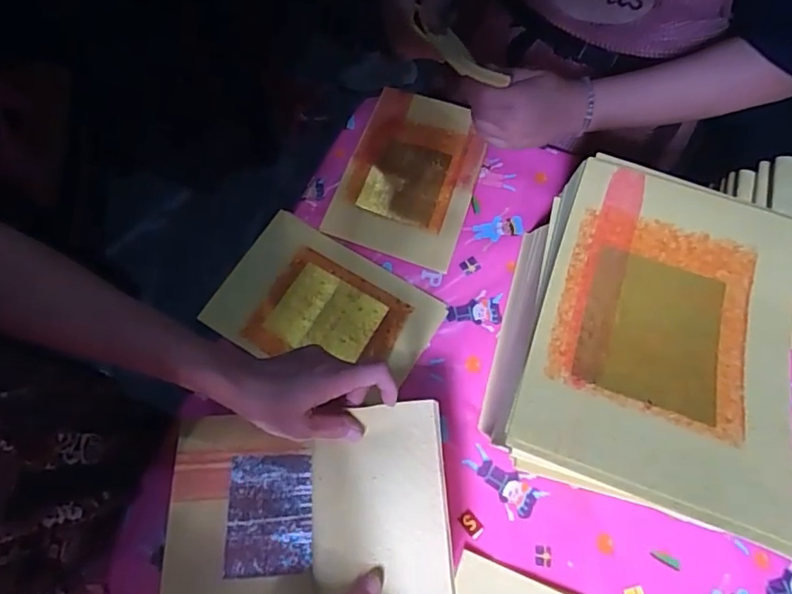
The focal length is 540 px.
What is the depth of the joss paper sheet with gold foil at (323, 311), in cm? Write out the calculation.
Opposite edges: (237, 263), (414, 366)
True span ≈ 22.6 cm
Span in pixels = √((414 - 237)² + (366 - 263)²) = 205 px
Depth = focal length × true span / span in pixels = 540 × 22.6 / 205 = 59.5 cm
